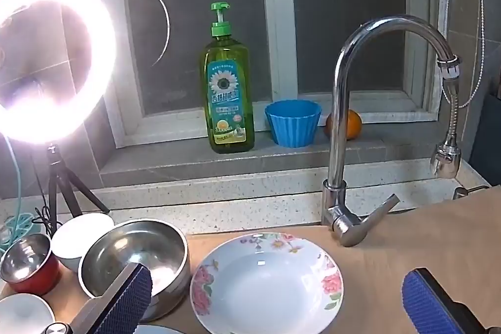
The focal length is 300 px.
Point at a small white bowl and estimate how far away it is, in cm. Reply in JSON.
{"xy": [72, 239], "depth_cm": 37.3}
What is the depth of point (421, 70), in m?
0.701
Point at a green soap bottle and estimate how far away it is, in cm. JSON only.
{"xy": [225, 58], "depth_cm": 49.3}
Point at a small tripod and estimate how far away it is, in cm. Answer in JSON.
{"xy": [61, 177], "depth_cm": 42.3}
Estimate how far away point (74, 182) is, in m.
0.469
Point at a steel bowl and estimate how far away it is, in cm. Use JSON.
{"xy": [154, 243], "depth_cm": 38.0}
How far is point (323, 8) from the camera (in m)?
0.581
